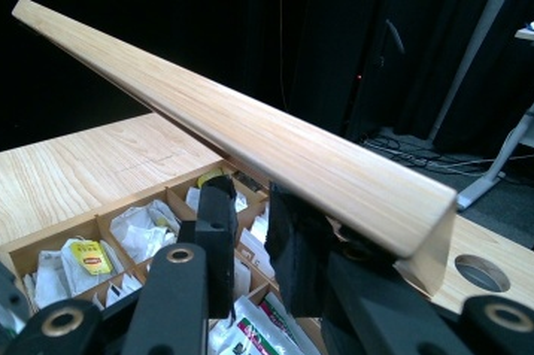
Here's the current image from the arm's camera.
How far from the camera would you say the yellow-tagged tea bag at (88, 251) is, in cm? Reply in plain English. Its depth is about 25.6 cm.
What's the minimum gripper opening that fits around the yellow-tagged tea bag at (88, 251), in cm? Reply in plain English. Approximately 2.1 cm.
